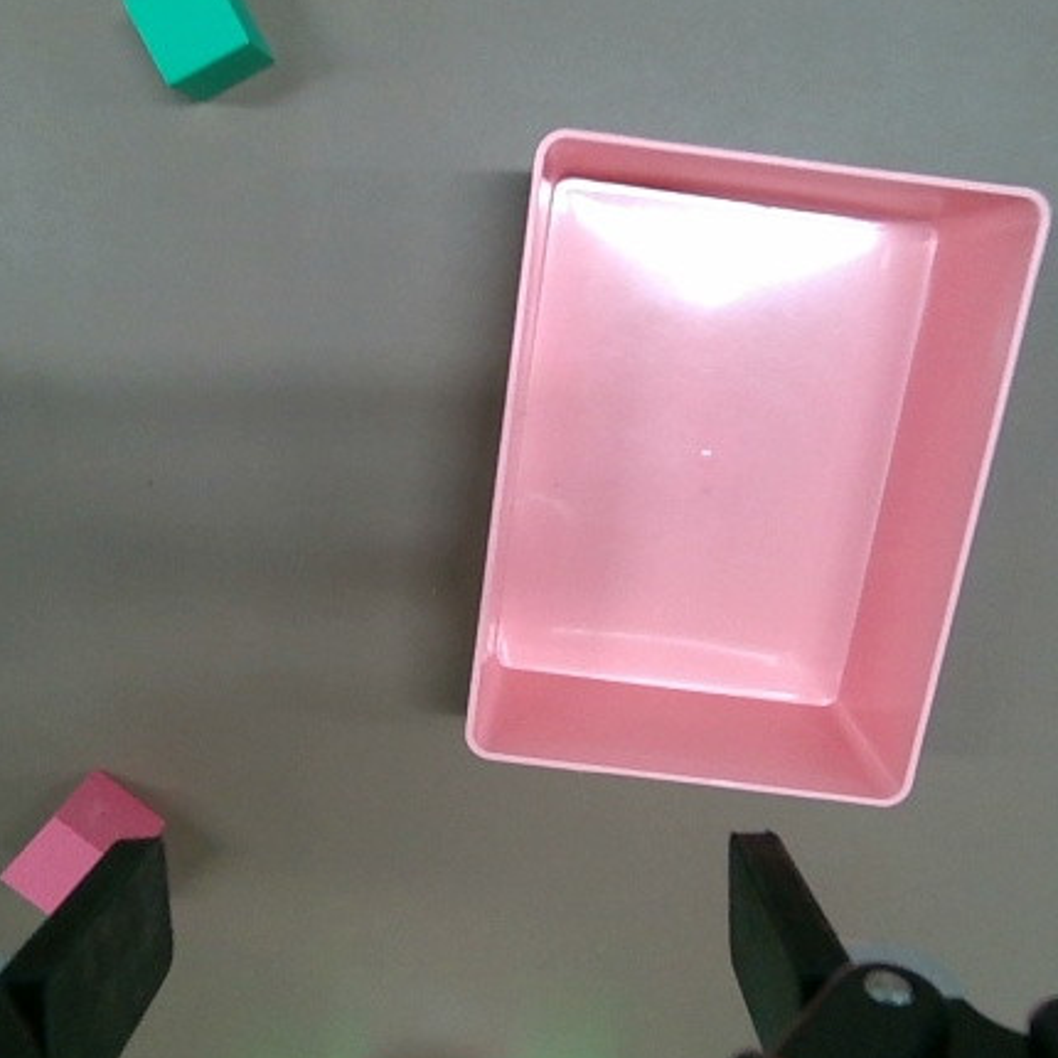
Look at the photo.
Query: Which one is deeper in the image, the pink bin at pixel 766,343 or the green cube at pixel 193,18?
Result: the pink bin
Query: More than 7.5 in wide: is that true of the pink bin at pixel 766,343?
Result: yes
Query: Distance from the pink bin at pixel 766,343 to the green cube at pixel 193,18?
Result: 350 mm
